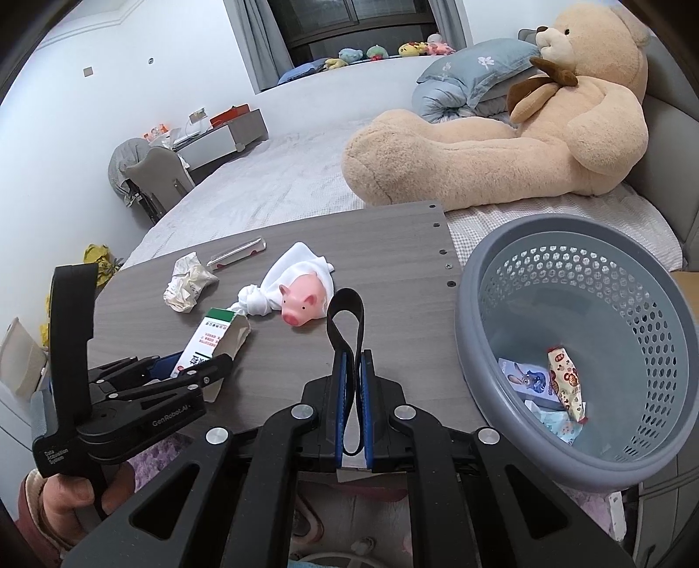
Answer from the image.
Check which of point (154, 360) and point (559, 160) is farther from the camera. Point (559, 160).
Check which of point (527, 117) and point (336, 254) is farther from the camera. Point (527, 117).
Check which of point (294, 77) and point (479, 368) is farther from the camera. Point (294, 77).
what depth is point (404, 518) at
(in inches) Approximately 20.3 in.
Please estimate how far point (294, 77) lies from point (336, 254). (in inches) Approximately 70.3 in.
